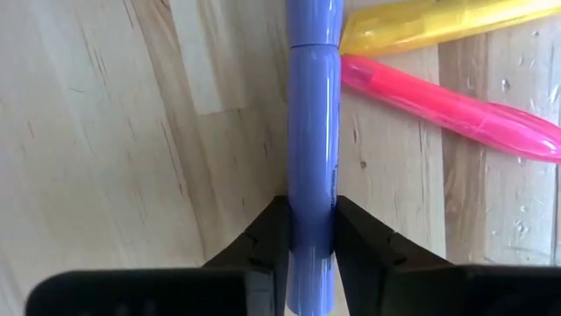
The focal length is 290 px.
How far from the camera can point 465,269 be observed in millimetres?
37

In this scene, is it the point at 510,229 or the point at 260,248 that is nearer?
the point at 260,248

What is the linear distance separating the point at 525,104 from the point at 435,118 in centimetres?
3.8

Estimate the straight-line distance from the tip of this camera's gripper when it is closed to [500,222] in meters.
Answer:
0.07

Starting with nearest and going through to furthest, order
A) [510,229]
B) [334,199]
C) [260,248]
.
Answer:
[260,248], [334,199], [510,229]

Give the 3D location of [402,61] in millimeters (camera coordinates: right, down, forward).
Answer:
(38, -30, 90)

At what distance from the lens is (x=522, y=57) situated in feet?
0.31

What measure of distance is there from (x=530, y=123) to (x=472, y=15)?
0.04 m

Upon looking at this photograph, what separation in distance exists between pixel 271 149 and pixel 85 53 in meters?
0.07

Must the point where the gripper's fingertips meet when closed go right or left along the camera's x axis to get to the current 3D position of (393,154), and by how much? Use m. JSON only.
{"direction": "right", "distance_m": 0.028}

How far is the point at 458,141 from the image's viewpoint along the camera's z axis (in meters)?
0.10

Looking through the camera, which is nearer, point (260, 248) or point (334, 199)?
point (260, 248)

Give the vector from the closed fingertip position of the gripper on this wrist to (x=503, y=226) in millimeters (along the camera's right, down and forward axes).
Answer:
(75, 8, 0)

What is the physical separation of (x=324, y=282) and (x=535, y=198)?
87 millimetres

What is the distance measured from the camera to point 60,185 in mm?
97

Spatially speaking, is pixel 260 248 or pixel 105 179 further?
pixel 105 179

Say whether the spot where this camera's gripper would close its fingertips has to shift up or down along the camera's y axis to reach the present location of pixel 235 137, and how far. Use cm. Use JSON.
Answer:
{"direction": "up", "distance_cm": 2.5}

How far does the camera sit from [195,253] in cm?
10.6

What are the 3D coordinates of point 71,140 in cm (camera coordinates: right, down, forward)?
(-7.0, -0.6, 9.3)

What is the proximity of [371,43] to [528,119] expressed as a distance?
5.8 centimetres

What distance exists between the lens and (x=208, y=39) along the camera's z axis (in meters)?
0.09

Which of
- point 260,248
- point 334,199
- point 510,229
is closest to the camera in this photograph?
point 260,248

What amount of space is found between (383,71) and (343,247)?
0.179 feet

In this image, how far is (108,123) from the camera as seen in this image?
3.64 inches

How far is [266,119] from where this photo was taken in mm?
96

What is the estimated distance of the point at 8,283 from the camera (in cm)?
10.5

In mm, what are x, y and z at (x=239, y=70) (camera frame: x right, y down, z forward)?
(-14, -28, 91)
